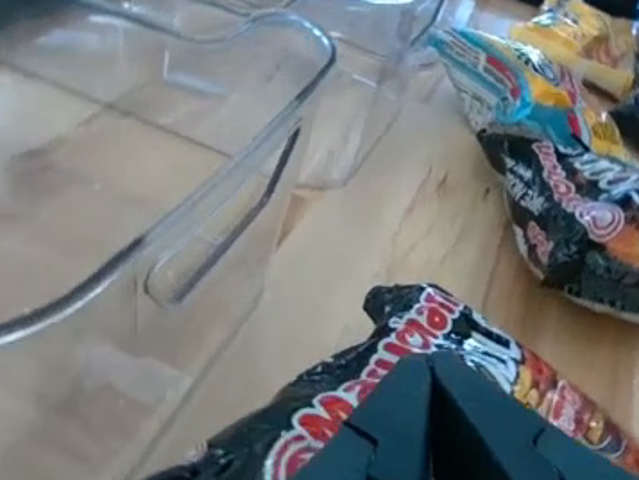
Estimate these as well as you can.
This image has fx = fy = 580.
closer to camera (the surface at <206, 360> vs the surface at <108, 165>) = the surface at <206, 360>
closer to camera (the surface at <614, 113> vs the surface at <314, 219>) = the surface at <314, 219>
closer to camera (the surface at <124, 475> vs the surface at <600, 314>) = the surface at <124, 475>
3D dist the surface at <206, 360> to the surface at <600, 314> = 19.5 centimeters
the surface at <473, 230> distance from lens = 31.5 centimeters
